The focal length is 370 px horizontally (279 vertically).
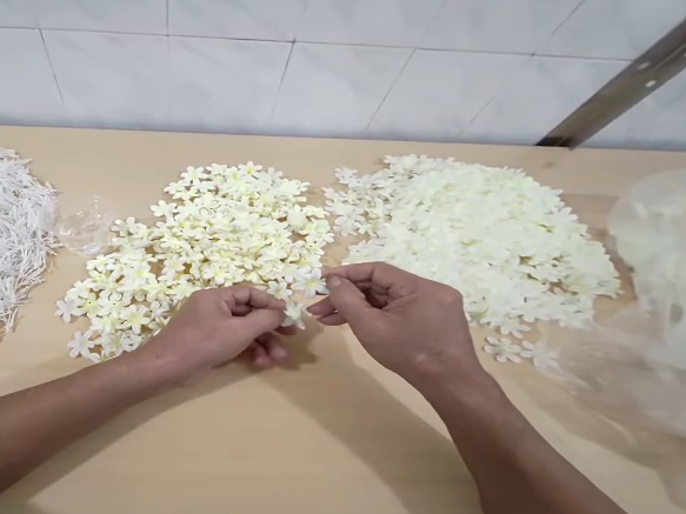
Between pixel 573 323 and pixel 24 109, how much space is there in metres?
0.769

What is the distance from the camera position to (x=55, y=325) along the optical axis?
280mm

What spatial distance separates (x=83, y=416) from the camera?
0.673 feet

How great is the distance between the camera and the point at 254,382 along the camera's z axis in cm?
32.9

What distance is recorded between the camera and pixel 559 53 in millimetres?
601

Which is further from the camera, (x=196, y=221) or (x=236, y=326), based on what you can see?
(x=196, y=221)

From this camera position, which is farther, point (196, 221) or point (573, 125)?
point (573, 125)

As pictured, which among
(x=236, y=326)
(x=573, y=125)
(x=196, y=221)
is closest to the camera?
(x=236, y=326)

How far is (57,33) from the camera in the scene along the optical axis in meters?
0.354

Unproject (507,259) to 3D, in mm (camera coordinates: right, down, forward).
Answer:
(164, 4, 504)

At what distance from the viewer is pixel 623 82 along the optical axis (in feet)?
2.237

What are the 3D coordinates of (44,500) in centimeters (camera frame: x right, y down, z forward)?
(-20.5, 23.6, 20.6)

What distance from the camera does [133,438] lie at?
0.256 metres

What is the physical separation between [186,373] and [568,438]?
0.362m

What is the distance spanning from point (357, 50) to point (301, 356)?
486 mm

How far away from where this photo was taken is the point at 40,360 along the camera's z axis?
10.17 inches

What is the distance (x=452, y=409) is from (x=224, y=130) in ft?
1.727

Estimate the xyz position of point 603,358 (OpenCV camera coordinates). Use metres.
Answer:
(0.232, 0.131, 0.477)

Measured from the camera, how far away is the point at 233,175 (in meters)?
0.472

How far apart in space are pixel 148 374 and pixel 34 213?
288 mm

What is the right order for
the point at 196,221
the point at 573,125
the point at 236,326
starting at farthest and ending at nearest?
the point at 573,125
the point at 196,221
the point at 236,326

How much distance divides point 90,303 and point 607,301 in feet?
1.865
